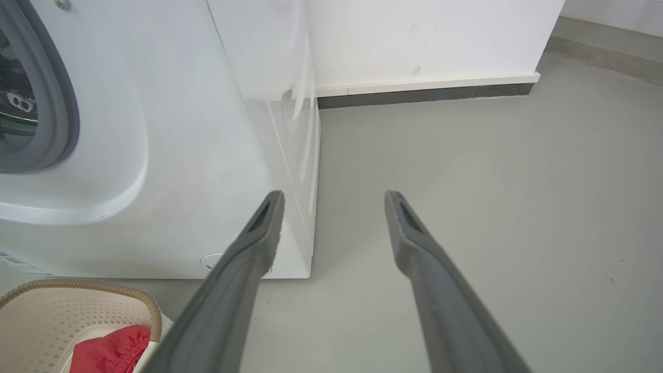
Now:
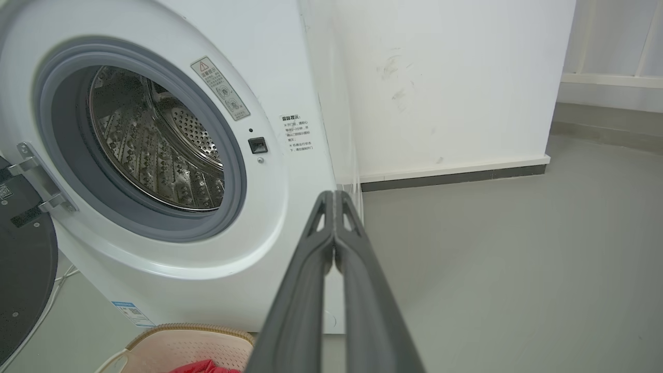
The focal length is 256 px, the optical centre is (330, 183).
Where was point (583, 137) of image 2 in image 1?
[574, 57]
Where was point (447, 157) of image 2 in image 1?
[425, 66]
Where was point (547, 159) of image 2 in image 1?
[536, 77]
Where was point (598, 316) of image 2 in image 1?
[570, 259]
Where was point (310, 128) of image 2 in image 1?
out of view
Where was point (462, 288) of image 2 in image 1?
[425, 224]
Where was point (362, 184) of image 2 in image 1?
[319, 99]
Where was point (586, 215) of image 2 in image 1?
[569, 145]
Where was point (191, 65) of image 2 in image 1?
out of view
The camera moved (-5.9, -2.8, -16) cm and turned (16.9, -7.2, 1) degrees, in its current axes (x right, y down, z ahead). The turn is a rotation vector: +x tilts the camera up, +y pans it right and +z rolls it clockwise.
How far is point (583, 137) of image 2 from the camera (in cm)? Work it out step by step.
Match in image 1: (574, 57)
Lens distortion: too large to triangulate
Depth by eye ~ 109.3 cm
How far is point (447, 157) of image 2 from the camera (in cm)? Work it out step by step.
Match in image 1: (425, 66)
Lens distortion: small
Corrected for the turn = (425, 66) rotated by (-16.9, 7.2, -1) degrees = (452, 143)
Shift in y = 143 - 157 = -14 px
Pixels from centre = 143 - 183 = -40 px
Depth = (focal length * move down - pixels from centre * move ahead) / shift = (256 * (-2.8) - (-40) * (-16)) / (-14) = (-716.8 - 640) / (-14) = -1356.8 / (-14) = 96.9 cm
